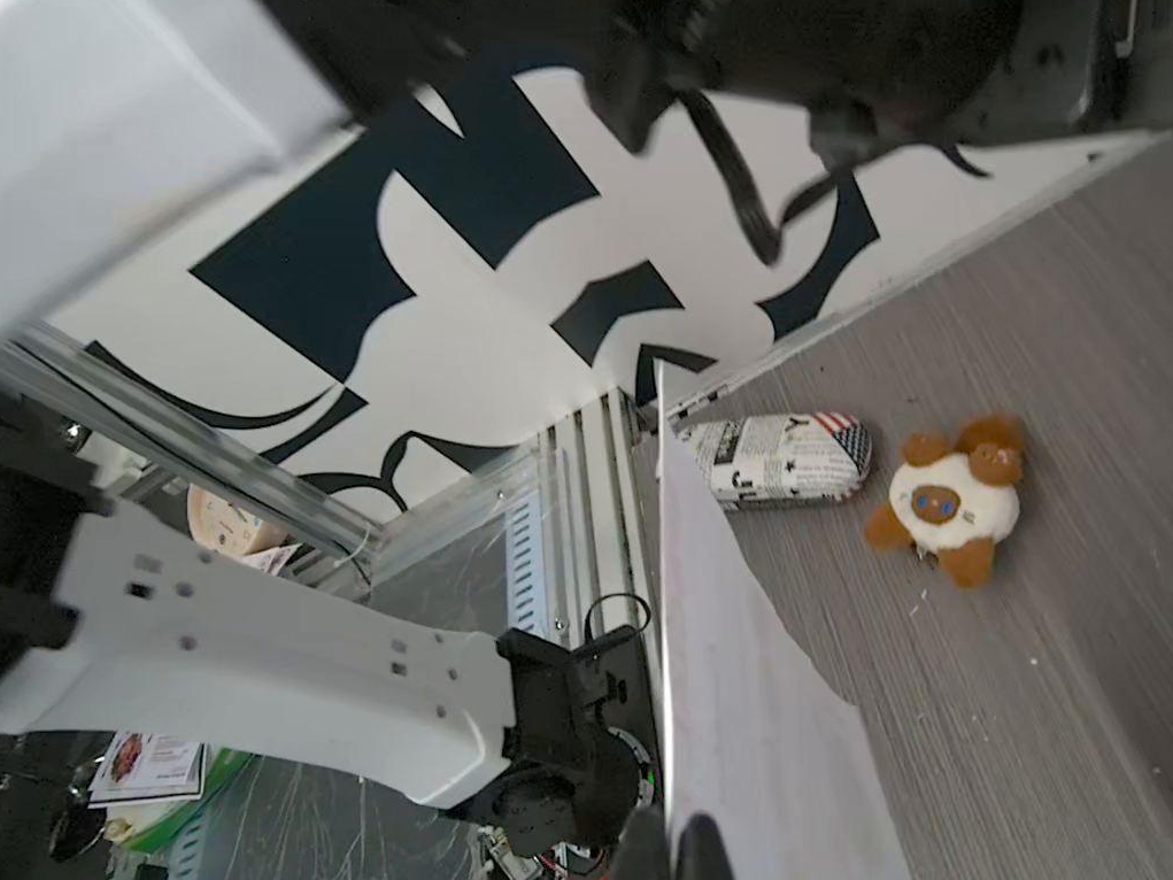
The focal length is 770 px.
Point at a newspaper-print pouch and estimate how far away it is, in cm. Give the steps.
Position in the image: (782, 458)
Edge pixels: (776, 413), (782, 503)
Size in the image = √((782 − 776)² + (503 − 413)²) = 90 px
True size ≈ 6.0 cm
Distance = focal length × true size / size in the image = 770 × 6.0 / 90 = 51.3 cm
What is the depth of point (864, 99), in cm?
19.7
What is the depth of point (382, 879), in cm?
55.2
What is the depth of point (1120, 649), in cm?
39.4
